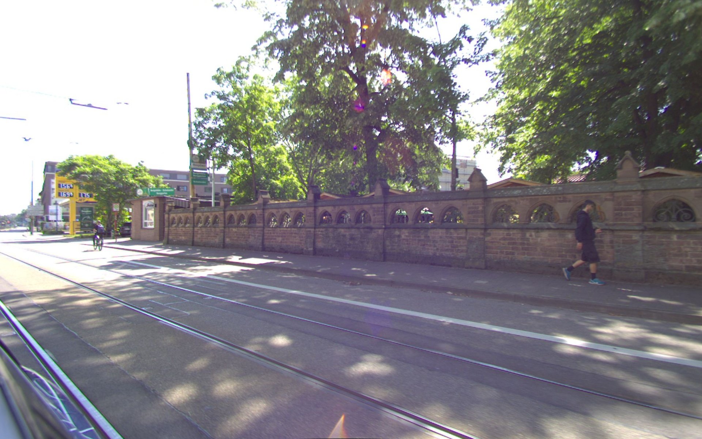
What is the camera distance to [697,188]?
24.6 feet

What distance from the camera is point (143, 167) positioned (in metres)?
42.4

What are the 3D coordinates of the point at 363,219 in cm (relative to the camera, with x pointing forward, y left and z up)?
(1353, -68, -5)

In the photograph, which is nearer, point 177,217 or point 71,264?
point 71,264

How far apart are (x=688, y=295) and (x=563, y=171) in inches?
829

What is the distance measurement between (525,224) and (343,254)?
6.51 m

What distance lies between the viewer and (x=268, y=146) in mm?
22152

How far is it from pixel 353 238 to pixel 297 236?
313 centimetres

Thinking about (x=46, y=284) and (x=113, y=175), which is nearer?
(x=46, y=284)

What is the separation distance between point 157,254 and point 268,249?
7526 mm

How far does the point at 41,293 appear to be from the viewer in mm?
8157

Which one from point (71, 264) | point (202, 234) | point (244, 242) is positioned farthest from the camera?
point (202, 234)

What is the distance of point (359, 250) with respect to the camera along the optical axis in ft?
44.0

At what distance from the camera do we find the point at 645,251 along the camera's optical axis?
796cm

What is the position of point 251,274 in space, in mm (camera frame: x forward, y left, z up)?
(11922, 3070, -1782)

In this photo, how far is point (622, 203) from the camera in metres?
8.28

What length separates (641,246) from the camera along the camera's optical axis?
8.01 metres

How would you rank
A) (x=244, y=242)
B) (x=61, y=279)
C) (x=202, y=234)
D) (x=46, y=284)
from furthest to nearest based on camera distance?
(x=202, y=234) → (x=244, y=242) → (x=61, y=279) → (x=46, y=284)

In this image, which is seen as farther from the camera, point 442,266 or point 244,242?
point 244,242

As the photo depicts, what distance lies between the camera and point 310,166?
4087 cm

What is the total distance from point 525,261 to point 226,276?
8.60 meters

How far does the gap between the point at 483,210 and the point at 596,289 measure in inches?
133

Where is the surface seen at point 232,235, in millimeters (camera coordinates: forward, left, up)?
(19129, 5923, -859)
